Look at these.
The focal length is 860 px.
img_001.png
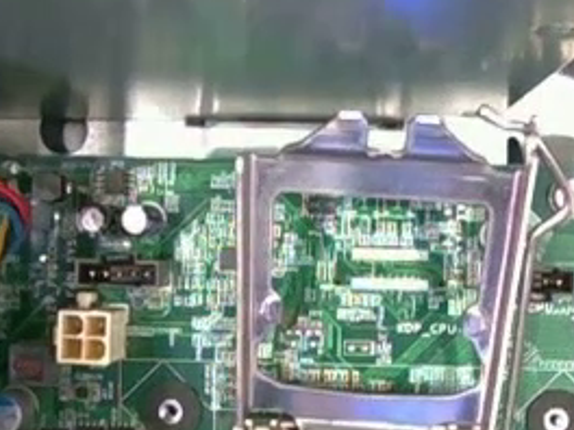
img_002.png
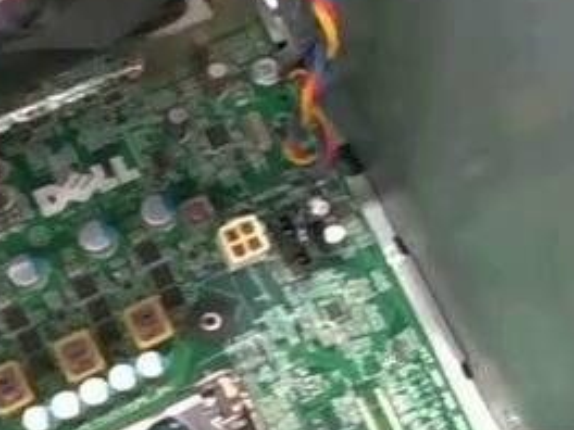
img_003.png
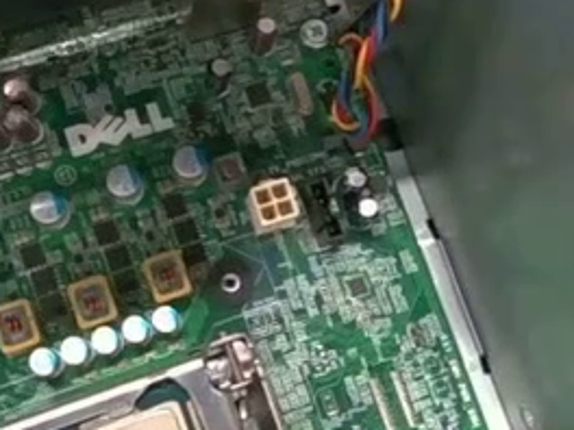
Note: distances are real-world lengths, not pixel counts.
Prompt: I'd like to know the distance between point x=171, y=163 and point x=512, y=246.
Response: About 87 mm

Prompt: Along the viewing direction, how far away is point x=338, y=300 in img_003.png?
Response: About 219 mm

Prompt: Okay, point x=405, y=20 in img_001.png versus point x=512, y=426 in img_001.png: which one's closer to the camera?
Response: Point x=405, y=20 in img_001.png

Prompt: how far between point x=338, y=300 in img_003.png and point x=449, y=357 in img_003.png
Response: About 32 mm

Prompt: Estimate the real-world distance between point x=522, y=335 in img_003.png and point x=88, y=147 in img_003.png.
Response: About 117 mm

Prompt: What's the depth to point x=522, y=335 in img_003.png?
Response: About 203 mm

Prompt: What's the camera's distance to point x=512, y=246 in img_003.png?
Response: About 194 mm

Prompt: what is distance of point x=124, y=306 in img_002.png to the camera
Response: About 221 mm

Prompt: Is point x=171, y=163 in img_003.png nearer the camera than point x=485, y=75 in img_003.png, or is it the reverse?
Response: Point x=485, y=75 in img_003.png

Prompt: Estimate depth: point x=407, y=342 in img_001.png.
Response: About 167 mm

